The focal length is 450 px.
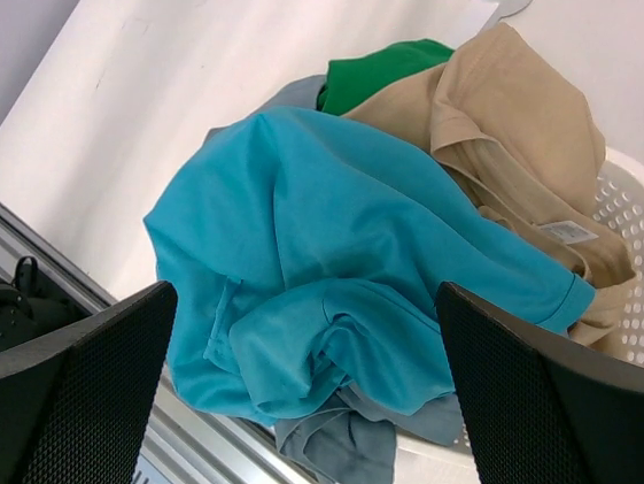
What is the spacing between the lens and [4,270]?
57.6 cm

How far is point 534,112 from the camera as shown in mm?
310

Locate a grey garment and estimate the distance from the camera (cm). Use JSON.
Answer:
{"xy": [340, 446], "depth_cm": 31.5}

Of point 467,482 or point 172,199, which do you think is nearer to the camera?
point 172,199

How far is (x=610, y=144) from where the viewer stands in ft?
1.321

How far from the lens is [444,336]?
5.71 inches

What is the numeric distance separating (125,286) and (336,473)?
0.337m

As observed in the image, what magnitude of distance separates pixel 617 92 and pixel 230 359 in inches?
16.24

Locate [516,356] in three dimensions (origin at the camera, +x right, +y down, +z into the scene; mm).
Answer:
(41, 24, 95)

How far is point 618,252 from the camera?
0.342 meters

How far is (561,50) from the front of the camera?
43.2cm

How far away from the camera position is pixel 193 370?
34.7 cm

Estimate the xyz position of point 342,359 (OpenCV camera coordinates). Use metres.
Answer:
(0.013, 0.074, 0.284)

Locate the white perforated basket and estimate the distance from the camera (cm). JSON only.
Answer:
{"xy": [633, 246], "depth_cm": 33.6}

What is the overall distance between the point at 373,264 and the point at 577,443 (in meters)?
0.201

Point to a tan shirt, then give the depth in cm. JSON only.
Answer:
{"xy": [512, 108], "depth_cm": 31.1}

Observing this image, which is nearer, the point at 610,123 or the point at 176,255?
the point at 176,255

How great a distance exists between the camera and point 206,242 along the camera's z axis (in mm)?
317

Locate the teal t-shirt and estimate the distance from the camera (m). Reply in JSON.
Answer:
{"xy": [363, 291], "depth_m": 0.266}

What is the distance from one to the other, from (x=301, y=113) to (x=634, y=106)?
0.317 meters

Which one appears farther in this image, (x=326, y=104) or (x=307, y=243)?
(x=326, y=104)
